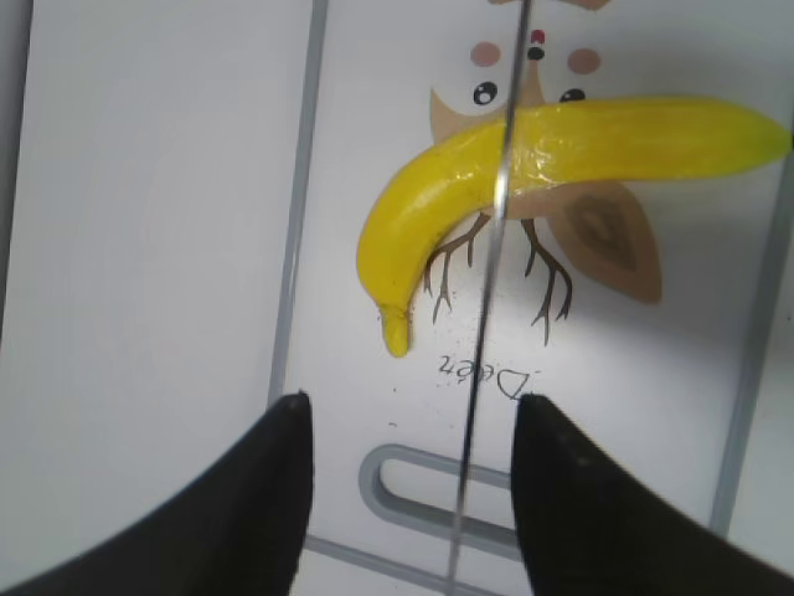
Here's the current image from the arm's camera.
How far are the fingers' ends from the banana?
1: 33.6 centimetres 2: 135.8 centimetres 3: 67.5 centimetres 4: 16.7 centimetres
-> 4
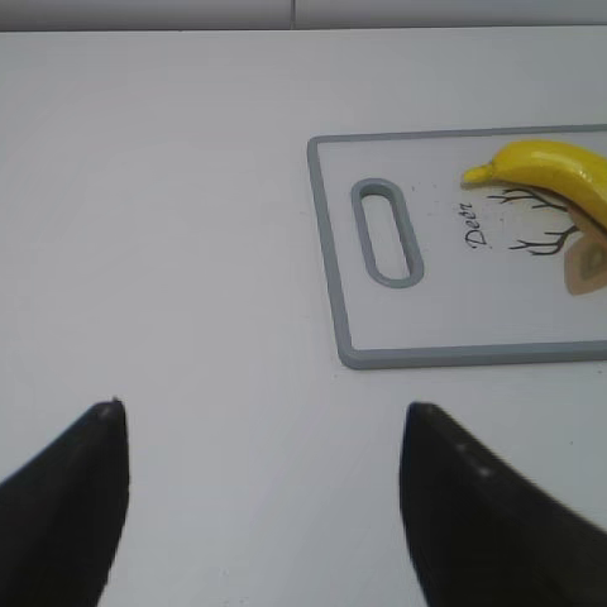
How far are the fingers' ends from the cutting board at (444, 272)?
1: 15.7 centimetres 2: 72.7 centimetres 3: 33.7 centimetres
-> 3
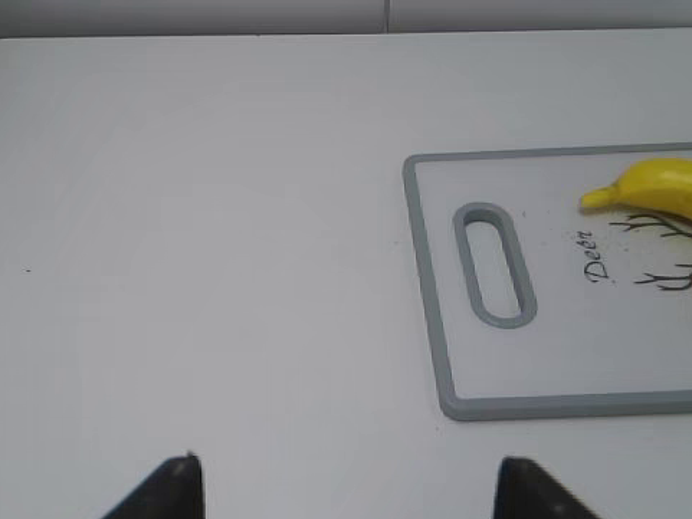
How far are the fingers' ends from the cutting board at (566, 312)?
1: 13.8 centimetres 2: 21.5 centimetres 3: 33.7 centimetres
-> 3
